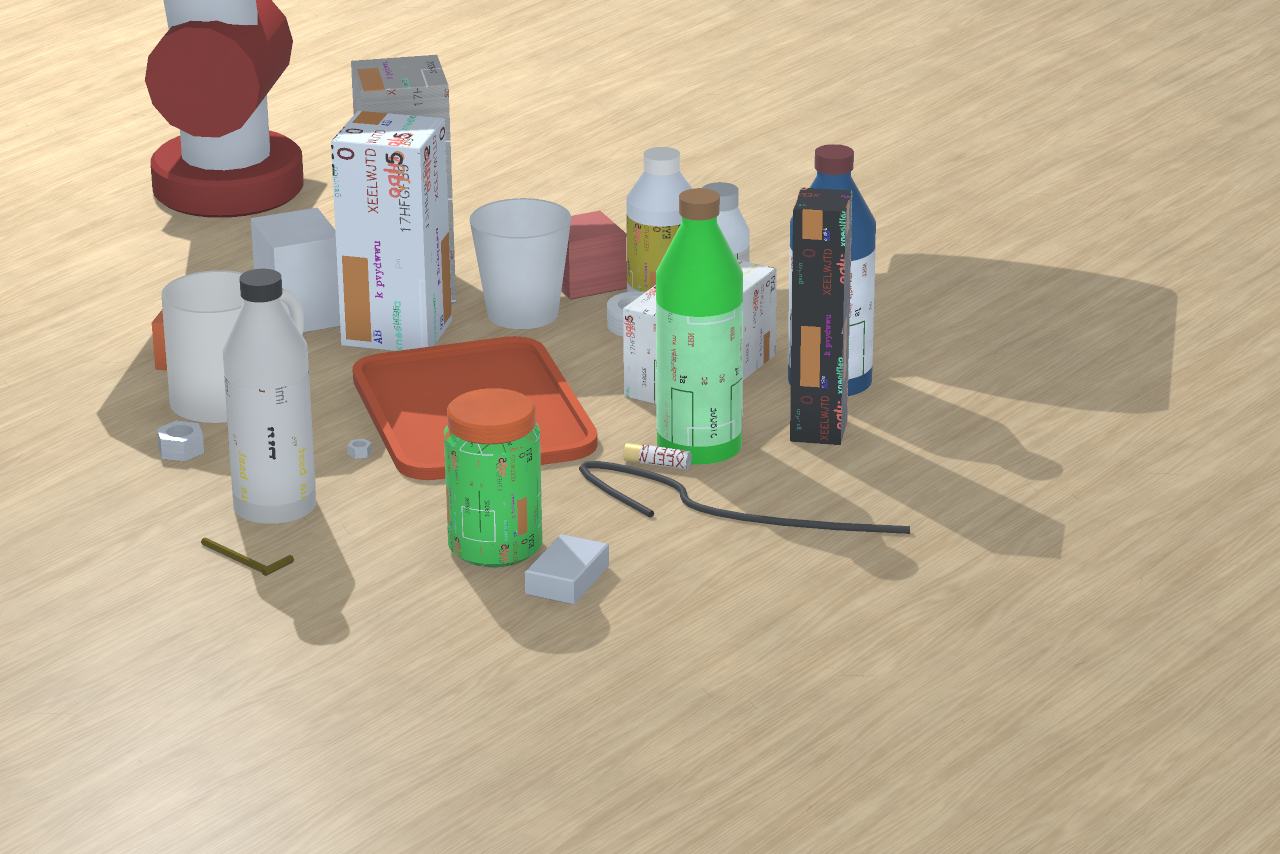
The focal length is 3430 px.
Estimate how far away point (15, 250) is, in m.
2.95
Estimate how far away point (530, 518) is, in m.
2.44
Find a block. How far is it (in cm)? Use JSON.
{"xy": [567, 569], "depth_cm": 240.3}
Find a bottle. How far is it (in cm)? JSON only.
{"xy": [699, 336], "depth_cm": 253.9}
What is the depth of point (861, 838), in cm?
213.5
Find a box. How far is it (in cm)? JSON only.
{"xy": [392, 231], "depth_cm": 271.8}
